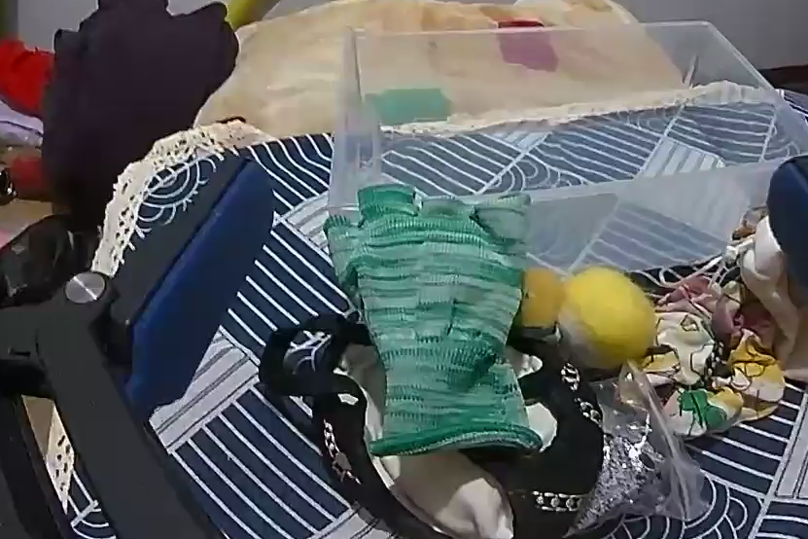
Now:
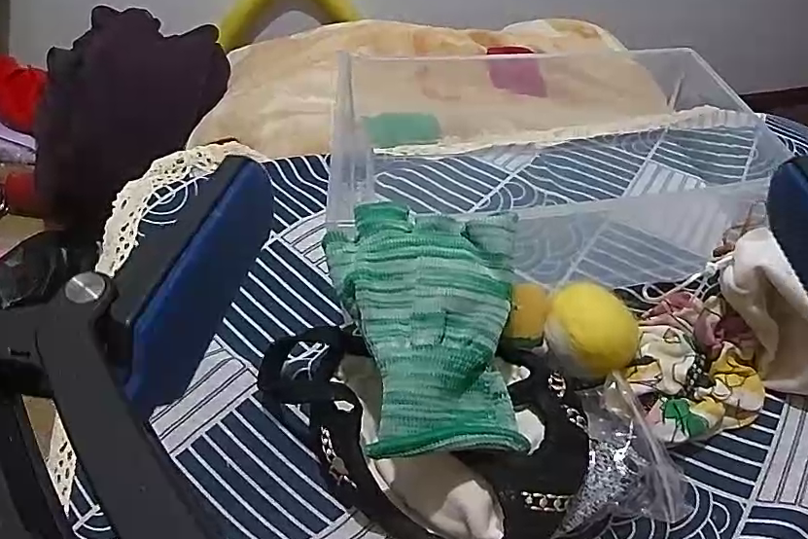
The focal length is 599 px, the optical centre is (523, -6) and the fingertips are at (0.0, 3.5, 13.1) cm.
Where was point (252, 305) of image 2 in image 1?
[255, 291]
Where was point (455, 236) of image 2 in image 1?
[463, 220]
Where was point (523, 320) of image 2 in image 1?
[535, 308]
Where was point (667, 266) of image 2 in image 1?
[684, 248]
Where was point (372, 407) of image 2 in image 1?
[377, 399]
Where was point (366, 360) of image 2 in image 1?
[370, 350]
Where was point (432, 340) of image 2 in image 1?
[439, 331]
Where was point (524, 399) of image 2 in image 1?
[536, 392]
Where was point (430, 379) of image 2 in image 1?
[436, 373]
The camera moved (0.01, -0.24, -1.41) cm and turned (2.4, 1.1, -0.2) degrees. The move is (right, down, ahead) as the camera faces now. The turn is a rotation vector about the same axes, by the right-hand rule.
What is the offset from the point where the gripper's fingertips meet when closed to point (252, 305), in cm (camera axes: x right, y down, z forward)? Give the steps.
In image 1: (255, 291)
Lens distortion: too large to triangulate
Depth ≈ 26.6 cm
Right of the camera ≈ -14.5 cm
Down from the camera ≈ 16.7 cm
Offset = (right, down, depth) − fingertips = (-14.5, 16.7, 26.6) − (0.0, 3.5, 13.1) = (-14.5, 13.2, 13.5) cm
Between the fingers? no
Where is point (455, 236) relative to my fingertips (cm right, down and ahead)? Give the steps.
In image 1: (463, 220)
Lens distortion: too large to triangulate
Depth ≈ 23.1 cm
Right of the camera ≈ -2.8 cm
Down from the camera ≈ 10.0 cm
Offset = (right, down, depth) − fingertips = (-2.8, 10.0, 23.1) − (0.0, 3.5, 13.1) = (-2.8, 6.5, 10.0) cm
Between the fingers? no
